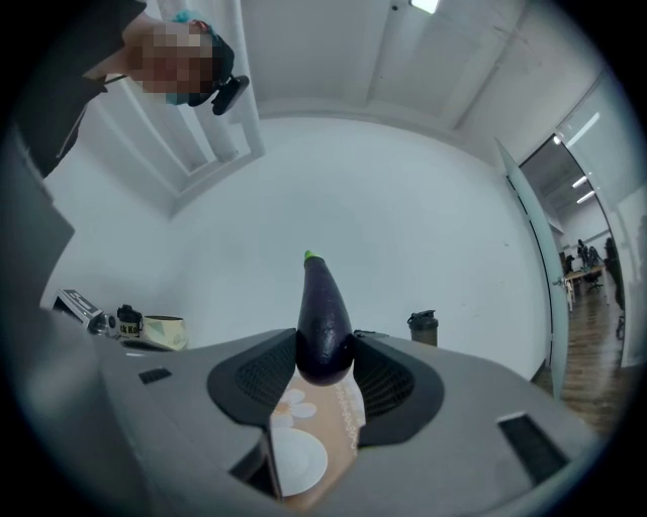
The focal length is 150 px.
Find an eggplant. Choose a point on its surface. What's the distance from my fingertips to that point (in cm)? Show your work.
Where the fingertips would meet: pixel (315, 329), depth ~ 10.7 cm
Eggplant: pixel (325, 334), depth ~ 10.3 cm
Ahead = object depth - fingertip depth = 10.3 - 10.7 = -0.4 cm
Right of the fingertips ~ 0.7 cm
Down from the fingertips ~ 0.2 cm
Straight-line distance = sqrt(ahead**2 + right**2 + down**2) = sqrt((-0.4)**2 + 0.7**2 + 0.2**2) = 0.8 cm
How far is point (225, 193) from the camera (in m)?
0.714
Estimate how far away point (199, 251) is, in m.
0.604
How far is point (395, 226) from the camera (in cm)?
71.3
